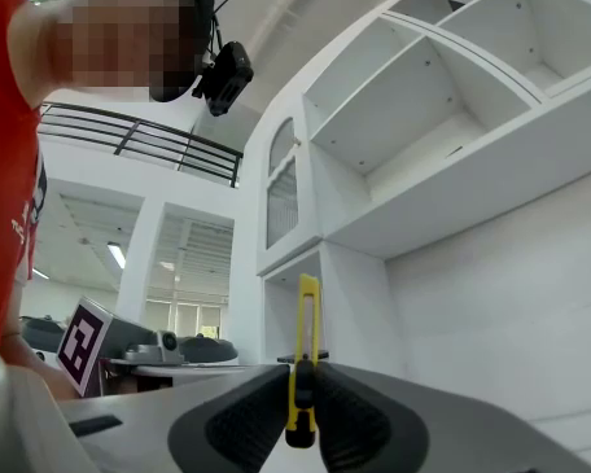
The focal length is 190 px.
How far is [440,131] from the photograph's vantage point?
41.6 centimetres

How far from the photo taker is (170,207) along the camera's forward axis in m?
1.82

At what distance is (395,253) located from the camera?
42.3cm

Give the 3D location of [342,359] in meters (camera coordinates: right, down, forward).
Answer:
(0.077, 0.203, 0.279)

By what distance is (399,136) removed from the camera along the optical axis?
473 millimetres

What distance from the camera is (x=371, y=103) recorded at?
1.331 feet

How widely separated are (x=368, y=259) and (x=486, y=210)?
10.06 inches

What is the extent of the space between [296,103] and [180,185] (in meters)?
1.72

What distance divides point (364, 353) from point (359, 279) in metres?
0.14

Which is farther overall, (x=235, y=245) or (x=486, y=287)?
(x=235, y=245)

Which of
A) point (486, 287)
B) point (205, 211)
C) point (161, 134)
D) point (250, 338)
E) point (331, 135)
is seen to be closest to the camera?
point (486, 287)

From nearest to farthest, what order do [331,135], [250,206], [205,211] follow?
[331,135] < [250,206] < [205,211]

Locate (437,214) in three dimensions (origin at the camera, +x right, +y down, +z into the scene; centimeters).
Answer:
(23.2, -4.2, 27.9)

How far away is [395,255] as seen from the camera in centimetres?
43.5

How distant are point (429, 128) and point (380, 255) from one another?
0.38 metres

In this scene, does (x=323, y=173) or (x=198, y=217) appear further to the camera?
(x=198, y=217)

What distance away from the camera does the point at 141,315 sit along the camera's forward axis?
1226mm

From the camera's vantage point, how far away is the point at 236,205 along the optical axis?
2175mm

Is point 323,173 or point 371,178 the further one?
point 371,178

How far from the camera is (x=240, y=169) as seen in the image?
2.66 metres

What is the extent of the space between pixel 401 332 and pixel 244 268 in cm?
122.6

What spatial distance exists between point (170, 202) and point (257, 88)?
2.59 metres

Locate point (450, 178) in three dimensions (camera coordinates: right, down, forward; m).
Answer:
(0.196, -0.080, 0.207)
